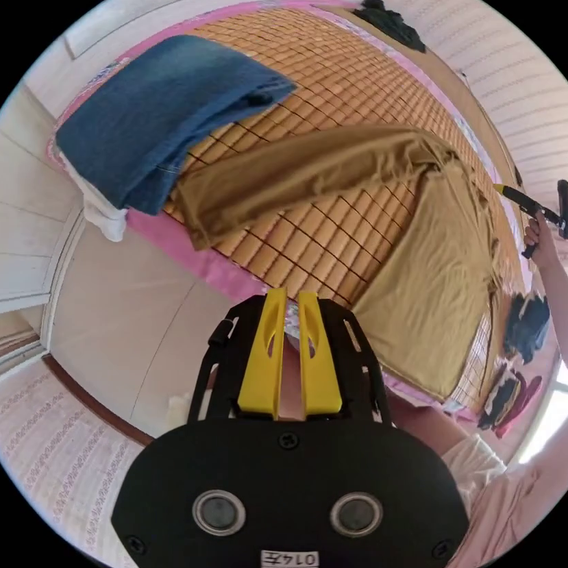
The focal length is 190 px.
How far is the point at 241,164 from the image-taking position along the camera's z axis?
216mm

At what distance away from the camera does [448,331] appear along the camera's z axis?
0.338 m

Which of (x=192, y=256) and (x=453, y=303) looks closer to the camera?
(x=192, y=256)

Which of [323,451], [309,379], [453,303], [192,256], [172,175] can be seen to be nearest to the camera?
[323,451]

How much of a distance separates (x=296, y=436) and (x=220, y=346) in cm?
5.0

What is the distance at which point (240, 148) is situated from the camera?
21.7cm

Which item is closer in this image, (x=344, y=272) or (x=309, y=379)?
(x=309, y=379)

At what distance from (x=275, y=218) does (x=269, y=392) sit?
207 mm

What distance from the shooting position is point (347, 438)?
4.3cm

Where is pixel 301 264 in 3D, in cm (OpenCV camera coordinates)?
(2.2, -2.5, 24.7)

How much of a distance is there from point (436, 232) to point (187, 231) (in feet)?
1.432

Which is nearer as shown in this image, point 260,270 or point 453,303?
point 260,270

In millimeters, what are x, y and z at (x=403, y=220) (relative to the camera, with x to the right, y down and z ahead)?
(204, -112, 284)

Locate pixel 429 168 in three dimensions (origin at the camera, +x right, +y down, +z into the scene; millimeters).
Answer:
(292, -242, 284)

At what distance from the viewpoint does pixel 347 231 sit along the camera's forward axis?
10.31 inches

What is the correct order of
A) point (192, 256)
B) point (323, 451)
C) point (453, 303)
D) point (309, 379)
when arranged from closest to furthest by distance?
point (323, 451)
point (309, 379)
point (192, 256)
point (453, 303)

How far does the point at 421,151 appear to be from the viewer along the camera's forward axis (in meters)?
0.286

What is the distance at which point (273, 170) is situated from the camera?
0.738 ft

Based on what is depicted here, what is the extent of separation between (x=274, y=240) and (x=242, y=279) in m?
0.064

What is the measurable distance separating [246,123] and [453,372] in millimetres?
707

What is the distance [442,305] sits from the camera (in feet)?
1.066

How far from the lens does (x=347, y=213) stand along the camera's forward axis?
0.850 ft

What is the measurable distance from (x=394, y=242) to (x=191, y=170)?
12.44 inches
